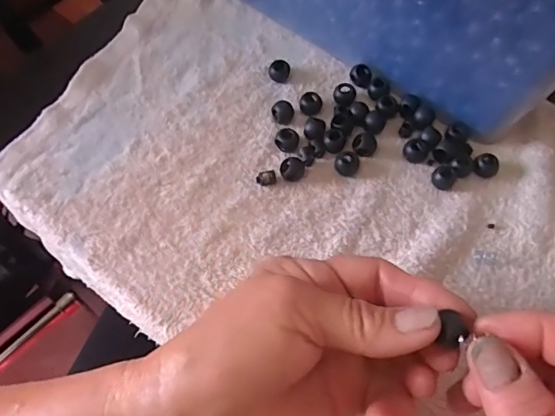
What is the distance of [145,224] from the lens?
29.1cm

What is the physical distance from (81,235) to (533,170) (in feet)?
0.949

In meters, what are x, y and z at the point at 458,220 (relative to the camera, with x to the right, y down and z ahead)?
(0.112, 0.008, 0.298)

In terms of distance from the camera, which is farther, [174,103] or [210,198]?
[174,103]

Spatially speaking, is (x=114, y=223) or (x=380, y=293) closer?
(x=380, y=293)

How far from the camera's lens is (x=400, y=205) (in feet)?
0.999

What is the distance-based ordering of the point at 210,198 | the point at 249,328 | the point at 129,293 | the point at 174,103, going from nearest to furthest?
1. the point at 249,328
2. the point at 129,293
3. the point at 210,198
4. the point at 174,103

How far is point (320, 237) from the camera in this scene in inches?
11.55

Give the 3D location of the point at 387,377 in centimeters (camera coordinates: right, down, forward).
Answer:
(5.1, 7.8, 22.3)

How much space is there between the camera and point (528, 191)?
31.0 centimetres

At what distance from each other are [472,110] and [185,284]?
0.212m

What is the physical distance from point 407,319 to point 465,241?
11.9 cm

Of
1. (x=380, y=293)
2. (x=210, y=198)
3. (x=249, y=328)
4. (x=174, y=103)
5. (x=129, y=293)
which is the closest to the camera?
(x=249, y=328)

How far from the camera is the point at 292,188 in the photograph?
308 millimetres

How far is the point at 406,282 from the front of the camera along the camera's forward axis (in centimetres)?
21.7

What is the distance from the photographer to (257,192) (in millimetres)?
304

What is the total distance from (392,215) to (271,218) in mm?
75

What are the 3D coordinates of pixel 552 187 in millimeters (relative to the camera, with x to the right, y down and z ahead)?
(177, -13, 309)

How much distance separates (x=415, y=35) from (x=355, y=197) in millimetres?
104

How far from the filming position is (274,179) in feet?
1.007

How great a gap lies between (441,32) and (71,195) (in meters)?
0.241

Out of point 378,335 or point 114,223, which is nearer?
point 378,335

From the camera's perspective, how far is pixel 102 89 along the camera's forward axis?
338 millimetres
